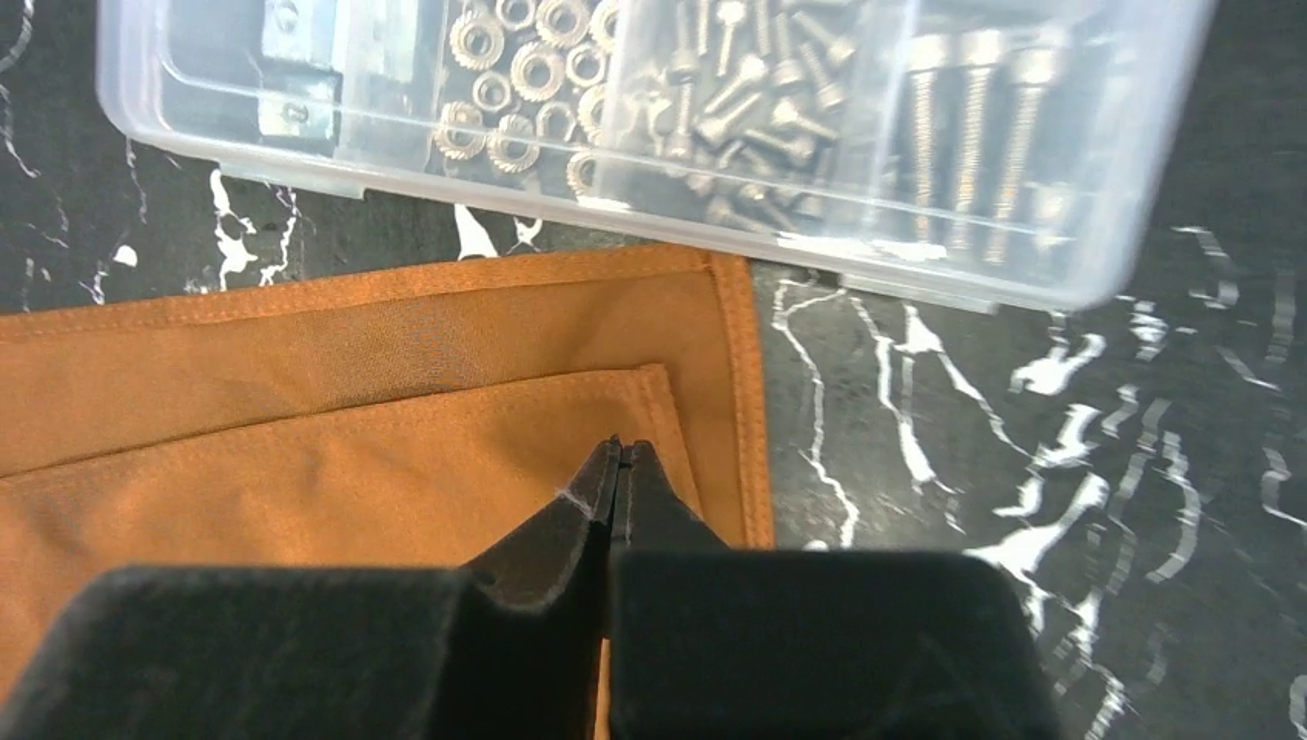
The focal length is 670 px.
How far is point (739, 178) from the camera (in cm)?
16.1
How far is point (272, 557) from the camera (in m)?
0.191
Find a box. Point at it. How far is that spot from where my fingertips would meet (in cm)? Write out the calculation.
Where the fingertips would meet: pixel (619, 456), depth ≈ 14.9 cm
Box: pixel (914, 145), depth ≈ 15.7 cm
Forward = object depth − fingertip depth = 15.7 − 14.9 = 0.8 cm
Right of the fingertips ≈ 6.9 cm
Down from the fingertips ≈ -7.2 cm
Total distance = √(forward² + right² + down²) = √(0.8² + 6.9² + (-7.2)²) = 10.0 cm
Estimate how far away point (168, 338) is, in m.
0.182
